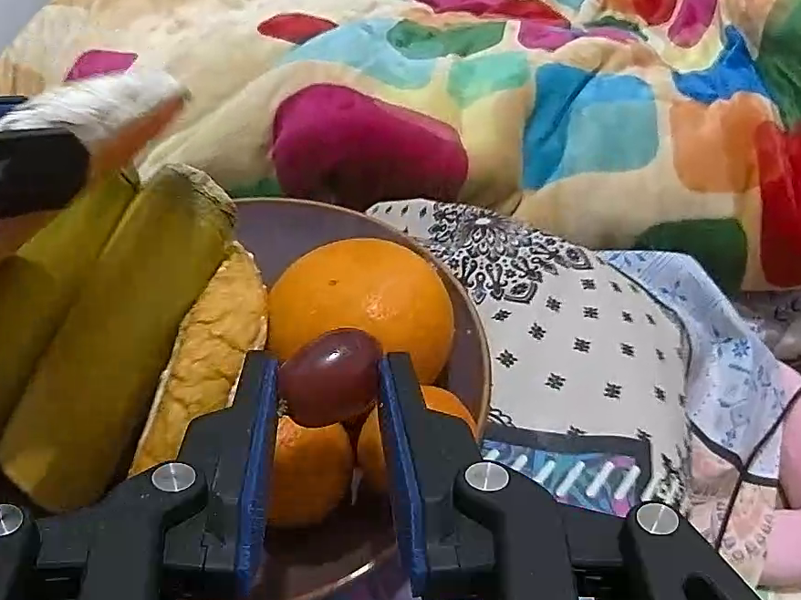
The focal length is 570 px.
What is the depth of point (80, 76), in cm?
57.9
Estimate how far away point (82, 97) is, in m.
0.123
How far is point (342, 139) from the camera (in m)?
0.403
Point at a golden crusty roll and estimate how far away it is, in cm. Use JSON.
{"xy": [215, 342], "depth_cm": 14.7}
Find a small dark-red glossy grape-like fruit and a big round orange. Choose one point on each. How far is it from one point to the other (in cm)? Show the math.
Small dark-red glossy grape-like fruit: pixel (329, 365), depth ≈ 11.5 cm
Big round orange: pixel (361, 305), depth ≈ 16.3 cm
Offset across the image ≈ 1.2 cm
Depth offset = 16.3 − 11.5 = 4.8 cm
Straight-line distance = √(offset across the image² + depth offset²) = √(1.2² + 4.8²) = 4.9 cm
